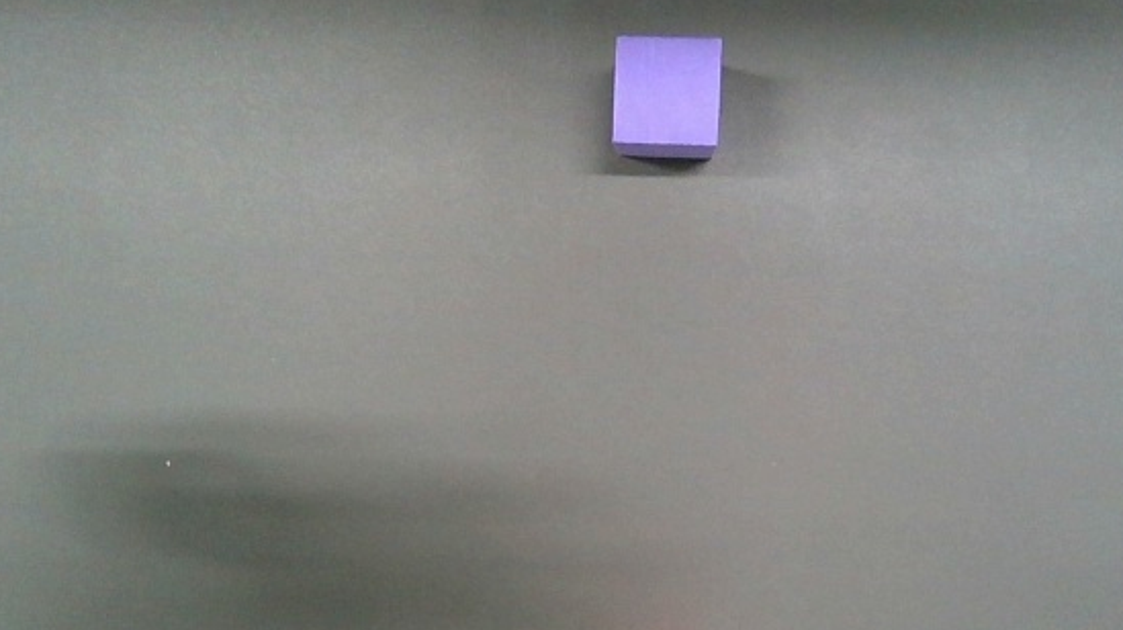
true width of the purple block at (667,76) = 6.0 cm
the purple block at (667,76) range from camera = 45.3 cm
